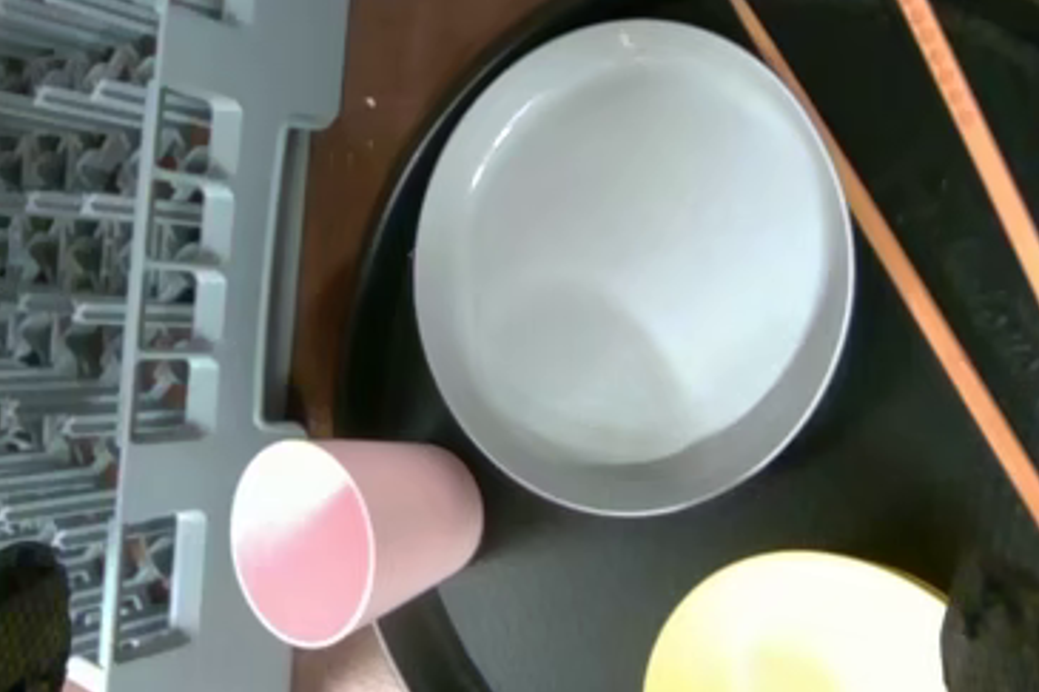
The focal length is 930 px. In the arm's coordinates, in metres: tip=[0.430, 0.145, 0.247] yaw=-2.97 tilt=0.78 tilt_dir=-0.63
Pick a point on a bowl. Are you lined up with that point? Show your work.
Bowl: at (633, 234)
Spot straight below the gripper: (941, 434)
Offset right in the image ~ -0.109 m
Offset up in the image ~ 0.072 m
Image right, in the arm's axes = (cos(yaw), sin(yaw)) = (cos(-2.97), sin(-2.97)) = (-0.985, -0.171)
Image up, in the arm's axes = (-sin(yaw), cos(yaw)) = (0.171, -0.985)
Move = offset right * image right + offset up * image up = -0.109 * (-0.985, -0.171) + 0.072 * (0.171, -0.985) = (0.120, -0.052) m
Target = tip + move = (0.430, 0.145) + (0.120, -0.052) = (0.550, 0.093) m
Distance to move = sqrt(0.120**2 + (-0.052)**2) = 0.131 m
Lined up (within 0.02 m)? 0.131 >= 0.02, so no
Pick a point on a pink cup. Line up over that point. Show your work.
Pink cup: at (354, 488)
Spot straight below the gripper: (941, 434)
Offset right in the image ~ -0.183 m
Offset up in the image ~ -0.024 m
Image right, in the arm's axes = (cos(yaw), sin(yaw)) = (cos(-2.97), sin(-2.97)) = (-0.985, -0.171)
Image up, in the arm's axes = (-sin(yaw), cos(yaw)) = (0.171, -0.985)
Move = offset right * image right + offset up * image up = -0.183 * (-0.985, -0.171) + (-0.024) * (0.171, -0.985) = (0.176, 0.055) m
Target = tip + move = (0.430, 0.145) + (0.176, 0.055) = (0.606, 0.200) m
Distance to move = sqrt(0.176**2 + 0.055**2) = 0.184 m
Already lined up (within 0.02 m)? 0.184 >= 0.02, so no
